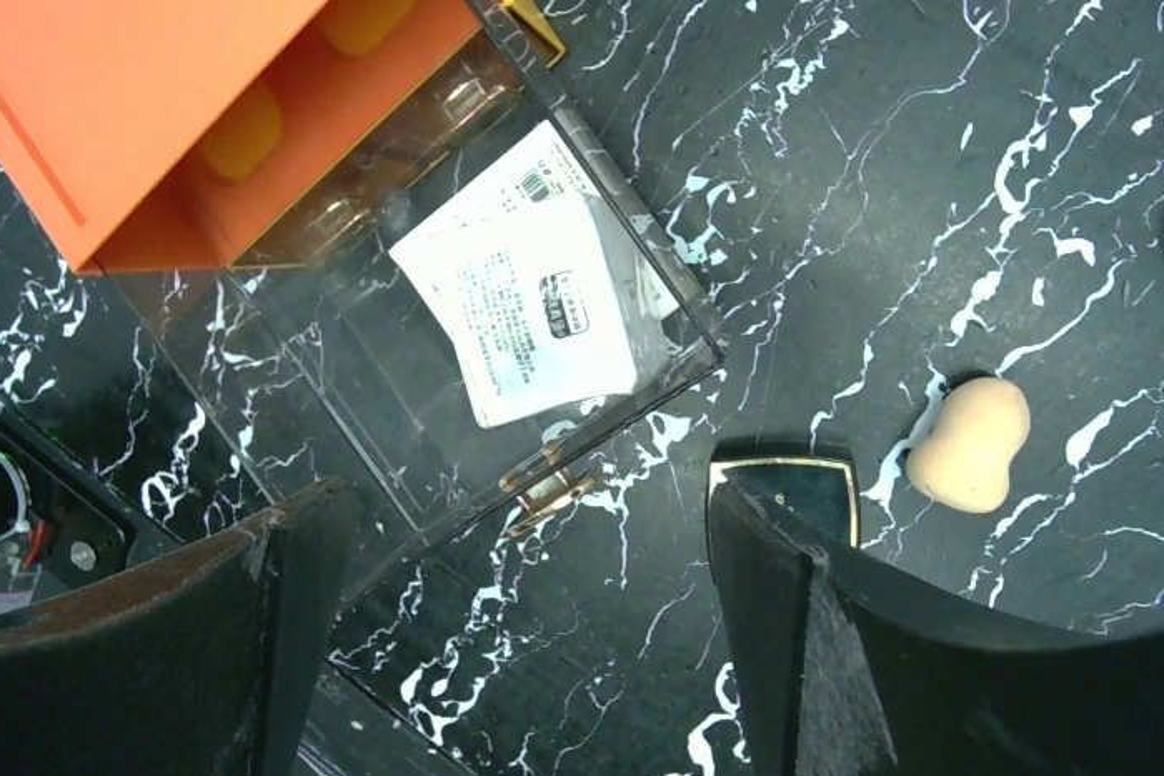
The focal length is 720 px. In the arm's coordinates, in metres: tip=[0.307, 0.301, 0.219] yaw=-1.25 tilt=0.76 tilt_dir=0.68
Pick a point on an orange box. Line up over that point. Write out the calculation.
Orange box: at (95, 84)
Where the gripper would land: (681, 374)
Error right in the image ≈ -0.164 m
Error up in the image ≈ 0.105 m
Image right, in the arm's axes = (cos(yaw), sin(yaw)) = (cos(-1.25), sin(-1.25)) = (0.315, -0.949)
Image up, in the arm's axes = (-sin(yaw), cos(yaw)) = (0.949, 0.315)
Move = error right · image right + error up · image up = -0.164 · (0.315, -0.949) + 0.105 · (0.949, 0.315) = (0.048, 0.189) m
New position = tip + move = (0.307, 0.301) + (0.048, 0.189) = (0.355, 0.490) m
Length of the move = √(0.048² + 0.189²) = 0.195 m
Lined up already (within 0.02 m)? 0.195 ≥ 0.02, so no
